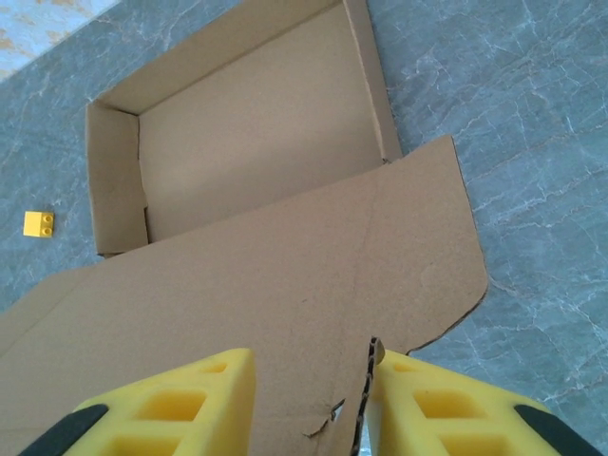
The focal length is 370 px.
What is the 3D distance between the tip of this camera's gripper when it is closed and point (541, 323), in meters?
0.200

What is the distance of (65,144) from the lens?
0.478 metres

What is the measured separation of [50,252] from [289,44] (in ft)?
1.321

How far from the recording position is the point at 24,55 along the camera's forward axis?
1.792ft

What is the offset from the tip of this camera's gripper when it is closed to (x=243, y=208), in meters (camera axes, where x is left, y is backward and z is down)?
(0.059, -0.245, -0.050)

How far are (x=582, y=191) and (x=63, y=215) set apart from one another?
0.539m

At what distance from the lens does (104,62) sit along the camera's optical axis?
0.449 metres

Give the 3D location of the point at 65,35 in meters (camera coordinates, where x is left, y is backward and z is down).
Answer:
(0.330, -0.499, -0.257)

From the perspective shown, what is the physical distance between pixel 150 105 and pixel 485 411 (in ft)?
1.396

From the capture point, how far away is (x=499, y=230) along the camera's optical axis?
243 millimetres

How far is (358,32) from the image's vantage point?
0.867 ft

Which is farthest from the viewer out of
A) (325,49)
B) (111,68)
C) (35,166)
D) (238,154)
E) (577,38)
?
(35,166)

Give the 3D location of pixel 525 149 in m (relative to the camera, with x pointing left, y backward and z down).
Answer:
(-0.141, -0.238, -0.049)

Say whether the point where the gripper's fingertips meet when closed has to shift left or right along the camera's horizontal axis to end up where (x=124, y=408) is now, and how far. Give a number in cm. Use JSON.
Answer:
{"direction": "left", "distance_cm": 3.2}

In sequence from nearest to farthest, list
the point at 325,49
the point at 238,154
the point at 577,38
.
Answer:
the point at 577,38
the point at 325,49
the point at 238,154

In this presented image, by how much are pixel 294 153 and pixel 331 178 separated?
1.63 inches

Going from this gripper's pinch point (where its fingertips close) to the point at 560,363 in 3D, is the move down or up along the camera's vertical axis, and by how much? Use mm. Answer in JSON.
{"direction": "down", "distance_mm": 49}

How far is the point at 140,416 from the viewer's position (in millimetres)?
63

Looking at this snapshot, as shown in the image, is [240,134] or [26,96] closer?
[240,134]

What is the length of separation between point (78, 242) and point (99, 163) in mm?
139

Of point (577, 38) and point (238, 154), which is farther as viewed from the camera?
point (238, 154)

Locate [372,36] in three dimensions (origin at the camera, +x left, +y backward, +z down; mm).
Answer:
(-50, -286, -146)

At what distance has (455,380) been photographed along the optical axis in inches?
2.85

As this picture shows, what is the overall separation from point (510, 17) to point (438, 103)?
0.070 meters

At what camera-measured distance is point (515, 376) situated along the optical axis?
23.4 cm

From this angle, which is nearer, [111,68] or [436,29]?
[436,29]

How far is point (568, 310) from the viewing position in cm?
22.3
